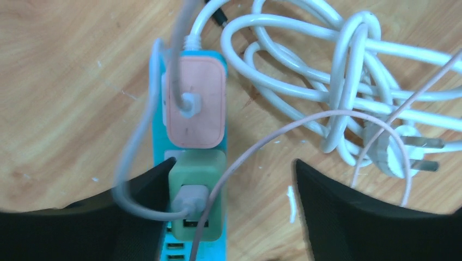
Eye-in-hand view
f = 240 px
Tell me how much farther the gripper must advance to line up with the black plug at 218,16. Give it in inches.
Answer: 3.5 inches.
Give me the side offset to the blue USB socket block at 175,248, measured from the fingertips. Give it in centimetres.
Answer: Left 4.1 centimetres.
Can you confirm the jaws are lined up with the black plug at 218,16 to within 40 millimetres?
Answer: No.
